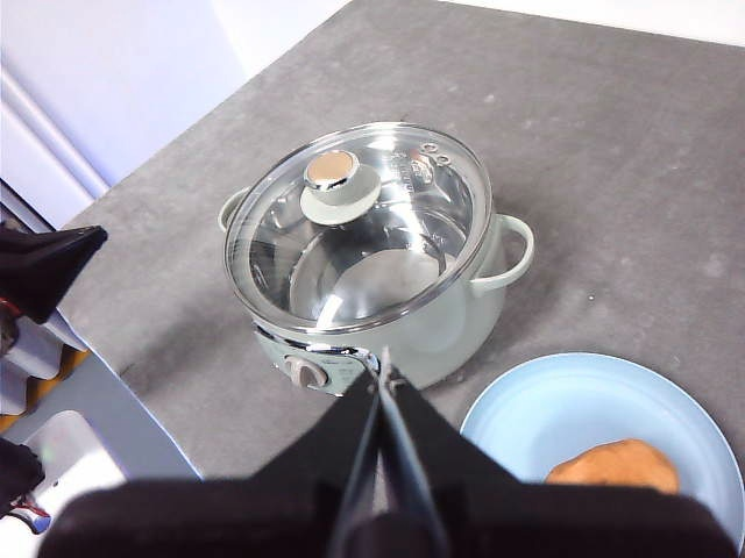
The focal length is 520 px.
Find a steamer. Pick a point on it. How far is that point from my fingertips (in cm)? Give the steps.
Where the fingertips would meet: pixel (381, 378), depth ≈ 13.4 cm
Steamer: pixel (454, 327), depth ≈ 43.4 cm
Forward = object depth - fingertip depth = 43.4 - 13.4 = 30.0 cm
Right of the fingertips ≈ 6.0 cm
Down from the fingertips ≈ 1.5 cm
Distance = sqrt(forward^2 + right^2 + down^2) = sqrt(30.0^2 + 6.0^2 + 1.5^2) = 30.6 cm
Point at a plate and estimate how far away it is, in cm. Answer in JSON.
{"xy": [559, 407], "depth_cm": 44.3}
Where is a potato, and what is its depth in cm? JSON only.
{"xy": [614, 466], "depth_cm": 35.9}
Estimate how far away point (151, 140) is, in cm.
145.7
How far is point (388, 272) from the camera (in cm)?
55.7
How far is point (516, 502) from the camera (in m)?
0.056
